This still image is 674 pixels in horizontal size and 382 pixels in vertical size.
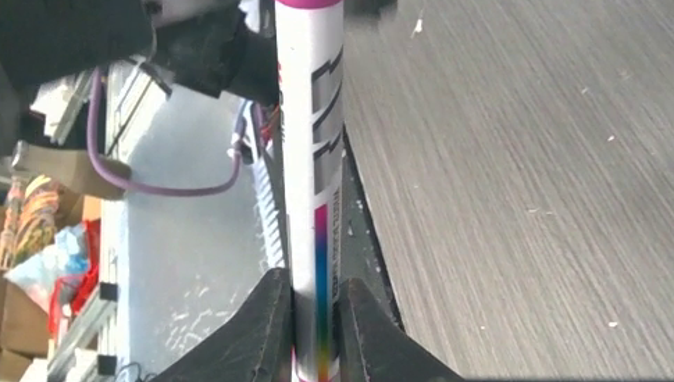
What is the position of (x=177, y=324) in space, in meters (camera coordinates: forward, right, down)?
(0.677, -0.182, 0.153)

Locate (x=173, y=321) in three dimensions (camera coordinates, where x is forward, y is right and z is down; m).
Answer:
(0.688, -0.190, 0.152)

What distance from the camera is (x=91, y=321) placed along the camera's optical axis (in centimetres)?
87.6

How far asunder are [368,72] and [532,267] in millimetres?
236

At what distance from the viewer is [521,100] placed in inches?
14.37

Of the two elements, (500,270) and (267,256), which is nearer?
(500,270)

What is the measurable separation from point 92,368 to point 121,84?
0.571m

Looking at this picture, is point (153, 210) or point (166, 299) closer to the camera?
point (166, 299)

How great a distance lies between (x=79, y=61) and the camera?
15.3 cm

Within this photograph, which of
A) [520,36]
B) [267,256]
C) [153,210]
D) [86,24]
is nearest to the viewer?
[86,24]

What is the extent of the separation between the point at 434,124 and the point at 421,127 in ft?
0.040

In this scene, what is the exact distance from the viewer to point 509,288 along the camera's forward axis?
1.107 ft

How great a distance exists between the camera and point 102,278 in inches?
37.49

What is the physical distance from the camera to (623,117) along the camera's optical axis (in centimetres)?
30.9

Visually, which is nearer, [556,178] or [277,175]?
[556,178]

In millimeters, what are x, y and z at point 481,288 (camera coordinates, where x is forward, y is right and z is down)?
(353, 85, 58)

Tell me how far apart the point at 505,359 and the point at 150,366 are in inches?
19.88

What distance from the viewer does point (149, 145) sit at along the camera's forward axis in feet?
3.029

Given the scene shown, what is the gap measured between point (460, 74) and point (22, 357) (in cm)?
331.2

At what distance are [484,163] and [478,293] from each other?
0.268 feet

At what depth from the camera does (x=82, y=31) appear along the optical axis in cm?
15.1

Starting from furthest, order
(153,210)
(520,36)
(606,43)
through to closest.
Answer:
1. (153,210)
2. (520,36)
3. (606,43)

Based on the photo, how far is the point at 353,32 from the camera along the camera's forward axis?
1.758 ft
